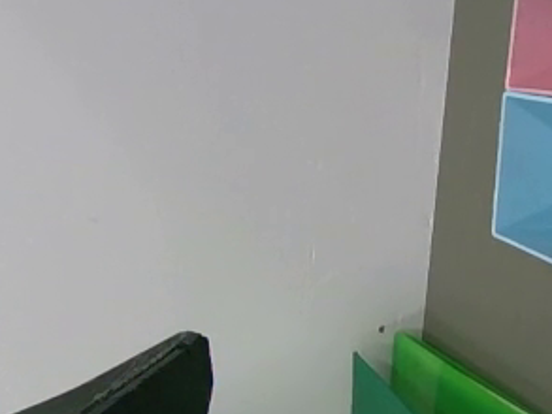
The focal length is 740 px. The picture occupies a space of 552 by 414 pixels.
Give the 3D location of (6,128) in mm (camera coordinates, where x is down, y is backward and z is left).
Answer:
(-48, -502, 165)

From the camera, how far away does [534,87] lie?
1.167ft

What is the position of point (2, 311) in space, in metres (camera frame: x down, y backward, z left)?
(0.070, -0.519, 0.176)

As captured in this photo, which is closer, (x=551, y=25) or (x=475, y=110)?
(x=551, y=25)

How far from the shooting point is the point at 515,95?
1.134 feet

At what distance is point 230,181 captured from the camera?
54.2cm

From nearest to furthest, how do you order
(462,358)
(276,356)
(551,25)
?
(551,25)
(462,358)
(276,356)

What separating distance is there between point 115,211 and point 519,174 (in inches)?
11.10

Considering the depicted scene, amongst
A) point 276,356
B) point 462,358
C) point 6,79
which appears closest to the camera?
point 6,79

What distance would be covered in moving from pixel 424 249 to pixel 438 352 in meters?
0.088

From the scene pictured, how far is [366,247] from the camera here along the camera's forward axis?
57.7 centimetres

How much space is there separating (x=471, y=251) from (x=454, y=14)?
0.183 metres

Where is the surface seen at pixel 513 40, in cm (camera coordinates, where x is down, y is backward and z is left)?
(-8.3, -35.5, -11.7)

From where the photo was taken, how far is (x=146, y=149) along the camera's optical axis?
525 mm

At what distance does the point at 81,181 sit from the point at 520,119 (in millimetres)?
296

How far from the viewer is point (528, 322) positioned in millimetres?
451

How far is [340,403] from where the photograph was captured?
23.40 inches

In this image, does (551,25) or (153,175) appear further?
(153,175)

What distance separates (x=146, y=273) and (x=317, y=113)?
0.548 feet

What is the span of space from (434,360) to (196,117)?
0.246 m

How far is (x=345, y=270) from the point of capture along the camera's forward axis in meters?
0.575

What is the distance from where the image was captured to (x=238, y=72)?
53.1 cm

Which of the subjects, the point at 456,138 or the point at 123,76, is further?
the point at 456,138
